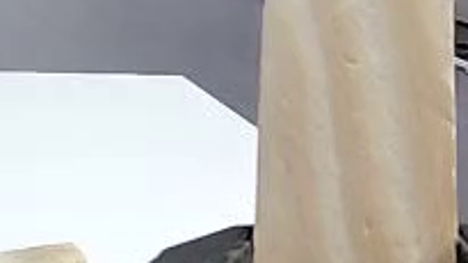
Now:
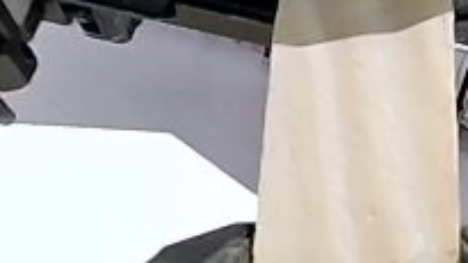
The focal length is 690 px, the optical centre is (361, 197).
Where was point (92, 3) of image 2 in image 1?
moved
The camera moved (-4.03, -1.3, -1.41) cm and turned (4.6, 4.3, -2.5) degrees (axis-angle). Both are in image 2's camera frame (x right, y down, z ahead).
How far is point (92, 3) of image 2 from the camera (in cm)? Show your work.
Same point in image 1: it moved, so can't triangulate
Depth by eye ≈ 13.5 cm
